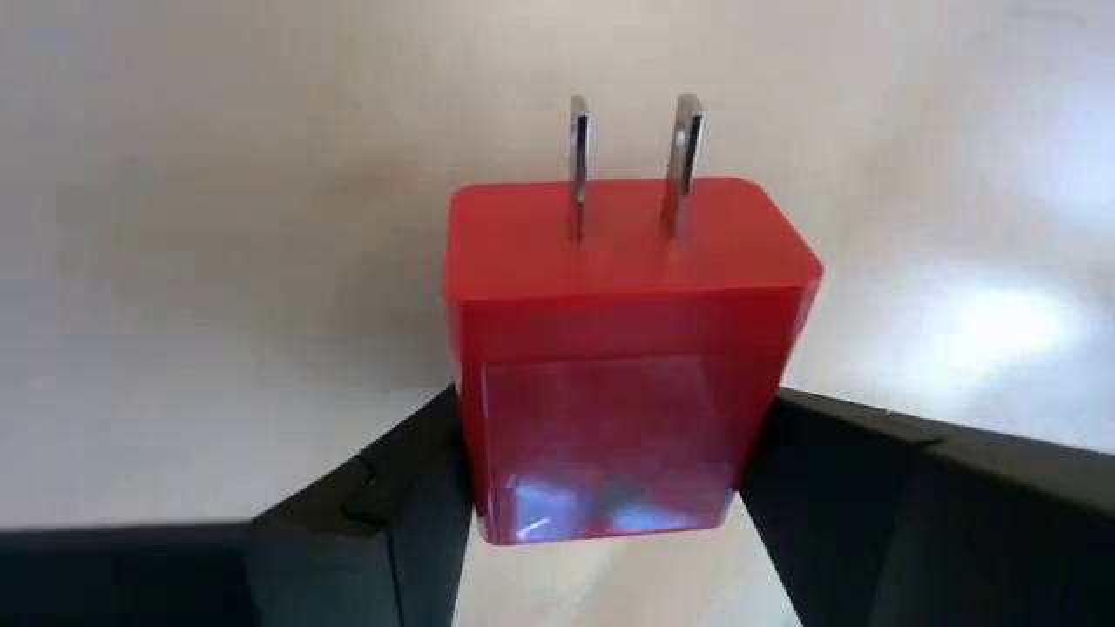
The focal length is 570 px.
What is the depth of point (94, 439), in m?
0.097
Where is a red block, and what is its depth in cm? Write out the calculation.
Pixel: (614, 356)
Edge pixels: (447, 329), (812, 301)
Size in pixels = sqrt((812 - 447)**2 + (329 - 301)**2) = 366 px
Actual size ~ 4.6 cm
Distance from the camera = focal length * actual size / size in pixels = 570 * 4.6 / 366 = 7.2 cm
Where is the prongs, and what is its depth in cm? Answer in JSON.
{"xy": [682, 166], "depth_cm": 7.1}
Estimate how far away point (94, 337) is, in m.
0.089
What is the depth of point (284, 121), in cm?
8.3
